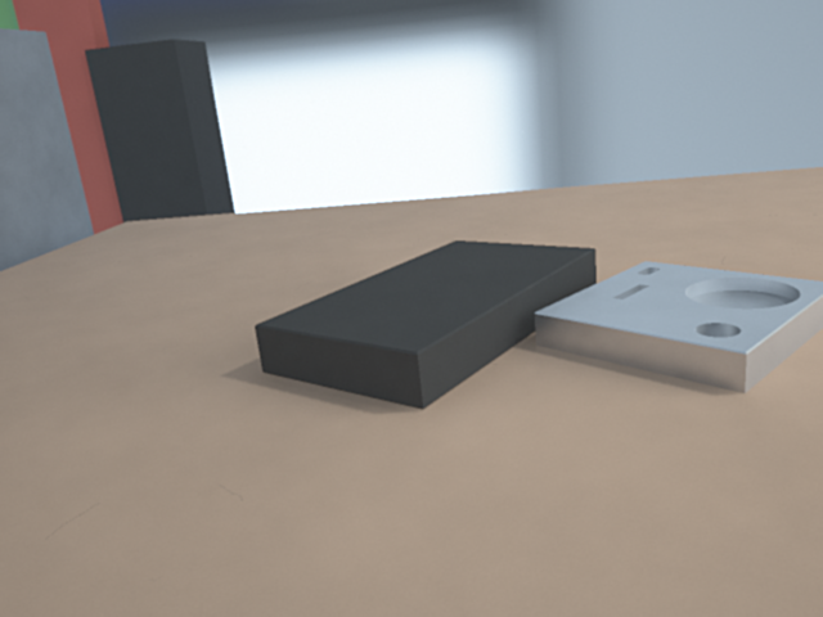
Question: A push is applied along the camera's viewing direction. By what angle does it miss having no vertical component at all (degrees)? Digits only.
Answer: 18

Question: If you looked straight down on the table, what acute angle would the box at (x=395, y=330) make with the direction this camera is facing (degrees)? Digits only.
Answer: 38

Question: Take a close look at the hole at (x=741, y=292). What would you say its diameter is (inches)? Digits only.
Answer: 1.7

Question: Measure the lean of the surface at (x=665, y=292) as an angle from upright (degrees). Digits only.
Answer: 90

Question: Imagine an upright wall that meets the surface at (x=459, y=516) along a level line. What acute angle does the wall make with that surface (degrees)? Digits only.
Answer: 90

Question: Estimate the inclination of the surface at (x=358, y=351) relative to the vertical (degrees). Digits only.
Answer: 1

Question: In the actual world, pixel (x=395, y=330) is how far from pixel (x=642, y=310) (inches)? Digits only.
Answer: 3.8

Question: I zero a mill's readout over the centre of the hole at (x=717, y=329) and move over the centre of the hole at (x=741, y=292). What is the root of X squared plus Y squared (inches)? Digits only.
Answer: 1.8

